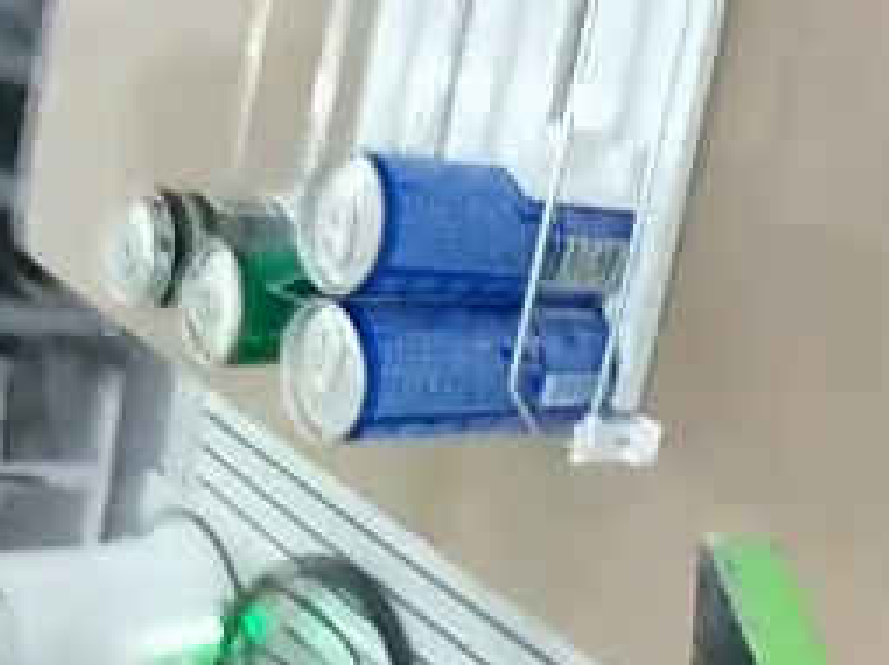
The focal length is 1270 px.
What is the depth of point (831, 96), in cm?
45.4
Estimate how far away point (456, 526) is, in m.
0.60
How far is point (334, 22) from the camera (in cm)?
70.2
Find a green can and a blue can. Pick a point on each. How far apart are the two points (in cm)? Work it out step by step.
Green can: at (243, 295), depth ≈ 49.8 cm
Blue can: at (369, 372), depth ≈ 43.5 cm
Difference across the image ≈ 5.8 cm
Depth difference = 49.8 - 43.5 = 6.3 cm
Total distance = √(difference across the image² + depth difference²) = √(5.8² + 6.3²) = 8.6 cm
